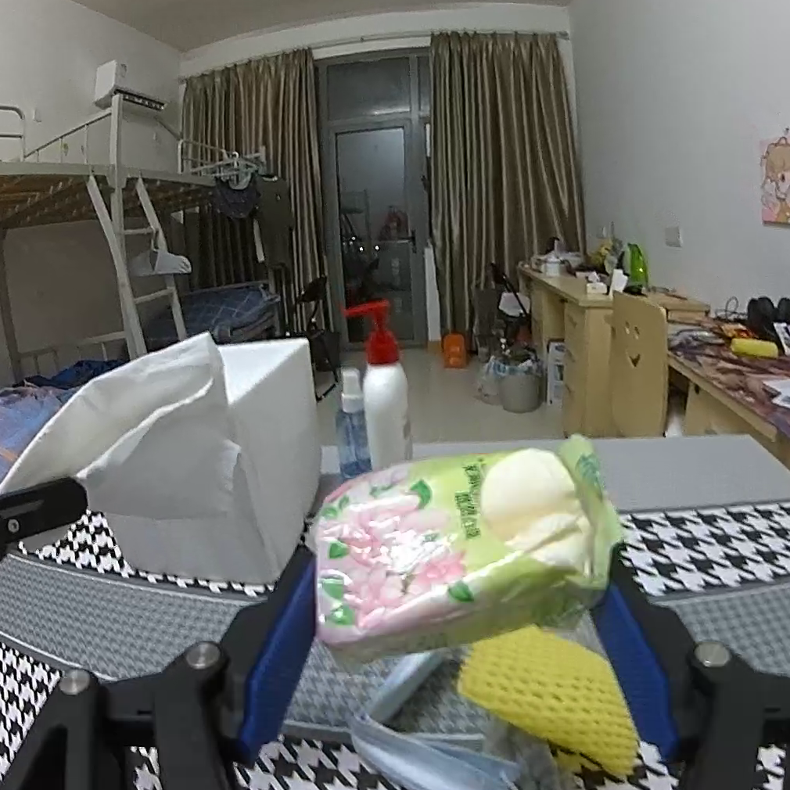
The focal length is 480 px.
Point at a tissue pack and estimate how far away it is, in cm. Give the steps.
Location: (448, 550)
Edges: (317, 574), (618, 521)
Apparent size = √((618 - 317)² + (574 - 521)²) = 306 px
Physical size ≈ 7.3 cm
Distance = focal length · physical size / apparent size = 480 · 7.3 / 306 = 11.5 cm
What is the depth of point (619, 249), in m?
2.696
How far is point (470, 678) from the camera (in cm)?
20.3
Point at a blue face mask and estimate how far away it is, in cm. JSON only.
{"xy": [465, 783], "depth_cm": 18.9}
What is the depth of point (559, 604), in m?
0.104
